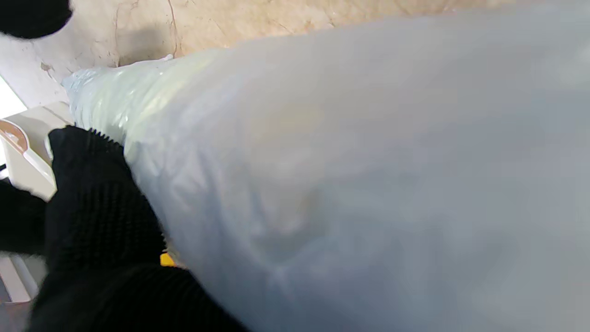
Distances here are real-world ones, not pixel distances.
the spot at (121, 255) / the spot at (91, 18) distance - 24 centimeters
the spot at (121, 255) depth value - 6 centimeters
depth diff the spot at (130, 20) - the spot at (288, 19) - 7 centimeters
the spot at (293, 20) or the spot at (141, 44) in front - the spot at (293, 20)
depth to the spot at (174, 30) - 16 centimeters
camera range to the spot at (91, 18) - 21 centimeters
